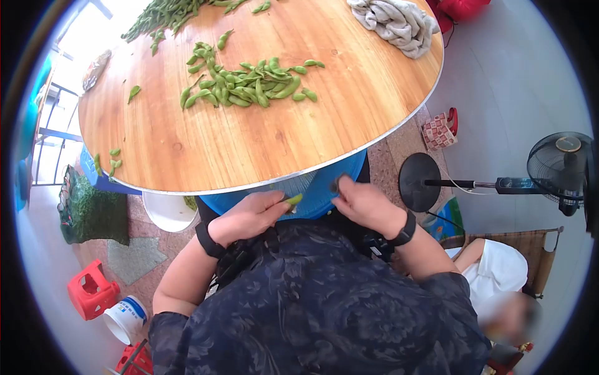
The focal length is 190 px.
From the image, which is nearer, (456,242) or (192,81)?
(192,81)

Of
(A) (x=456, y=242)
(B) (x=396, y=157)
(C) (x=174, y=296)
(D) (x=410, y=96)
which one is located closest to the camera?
(C) (x=174, y=296)

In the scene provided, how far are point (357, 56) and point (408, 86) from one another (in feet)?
0.36

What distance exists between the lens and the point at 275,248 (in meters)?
0.30

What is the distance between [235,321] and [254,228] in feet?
0.47

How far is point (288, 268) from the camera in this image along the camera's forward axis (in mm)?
211

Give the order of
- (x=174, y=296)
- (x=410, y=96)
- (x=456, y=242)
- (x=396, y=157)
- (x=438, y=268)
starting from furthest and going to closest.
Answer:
(x=396, y=157), (x=456, y=242), (x=410, y=96), (x=438, y=268), (x=174, y=296)

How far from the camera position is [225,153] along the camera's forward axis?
0.25 meters

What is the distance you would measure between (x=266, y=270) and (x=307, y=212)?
0.26m

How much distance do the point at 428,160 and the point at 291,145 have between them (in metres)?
1.21

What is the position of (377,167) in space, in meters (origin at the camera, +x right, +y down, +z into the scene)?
(0.413, -0.127, 1.057)

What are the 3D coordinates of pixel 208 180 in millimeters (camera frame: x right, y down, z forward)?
(-140, -13, 249)

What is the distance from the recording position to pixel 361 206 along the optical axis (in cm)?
31.0

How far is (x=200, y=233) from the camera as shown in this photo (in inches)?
10.18

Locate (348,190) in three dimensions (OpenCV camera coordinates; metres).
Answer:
(0.072, 0.001, 0.323)

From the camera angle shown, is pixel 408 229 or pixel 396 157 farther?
pixel 396 157

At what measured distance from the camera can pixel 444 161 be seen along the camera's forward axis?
1120 millimetres

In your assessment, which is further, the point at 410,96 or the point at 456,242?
the point at 456,242

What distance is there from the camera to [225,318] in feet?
0.53

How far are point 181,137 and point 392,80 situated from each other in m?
0.37

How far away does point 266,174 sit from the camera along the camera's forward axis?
25.9 centimetres

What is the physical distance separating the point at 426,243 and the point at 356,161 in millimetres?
245

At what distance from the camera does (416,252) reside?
0.921ft
